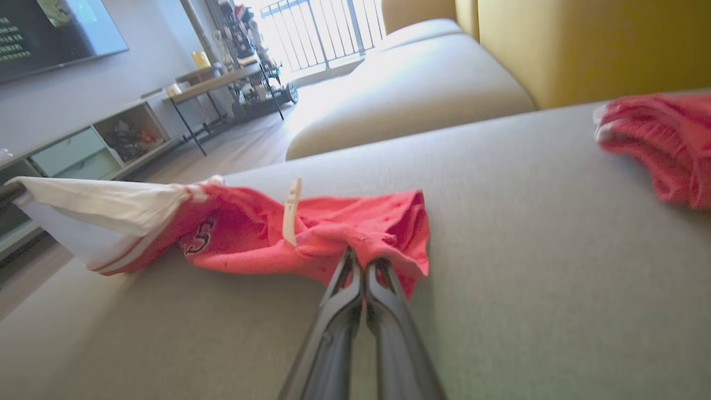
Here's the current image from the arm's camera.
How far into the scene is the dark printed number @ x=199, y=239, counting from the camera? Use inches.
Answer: Estimated at 10.4 in.
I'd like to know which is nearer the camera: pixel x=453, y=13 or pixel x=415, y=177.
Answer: Pretty sure it's pixel x=415, y=177.
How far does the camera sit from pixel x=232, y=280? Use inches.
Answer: About 9.9 in from the camera.
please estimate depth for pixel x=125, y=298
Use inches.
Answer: It's 11.2 in away.
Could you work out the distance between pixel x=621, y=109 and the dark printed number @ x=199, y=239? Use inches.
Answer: Close to 14.6 in.
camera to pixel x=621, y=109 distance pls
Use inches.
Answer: Looks like 8.7 in.
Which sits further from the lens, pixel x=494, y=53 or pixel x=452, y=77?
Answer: Pixel x=494, y=53.
